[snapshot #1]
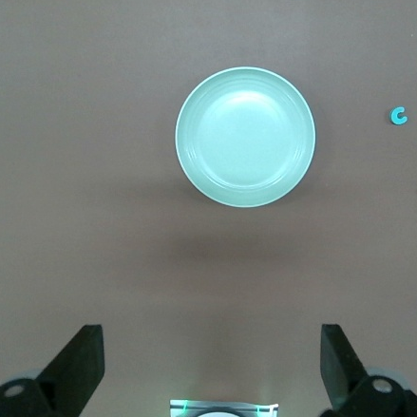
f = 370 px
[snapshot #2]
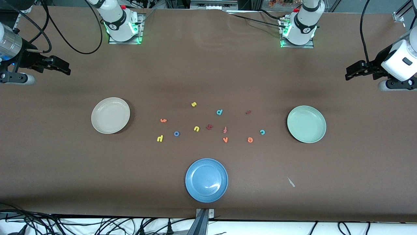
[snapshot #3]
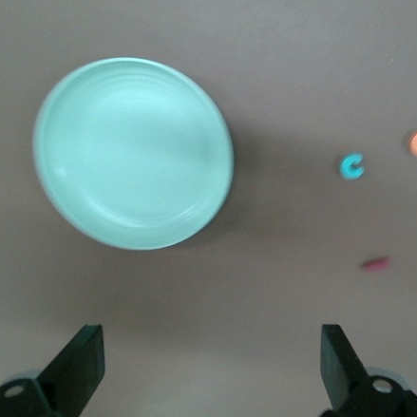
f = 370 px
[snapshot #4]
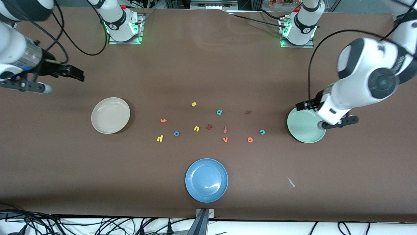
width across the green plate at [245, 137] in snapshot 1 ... 19.7 centimeters
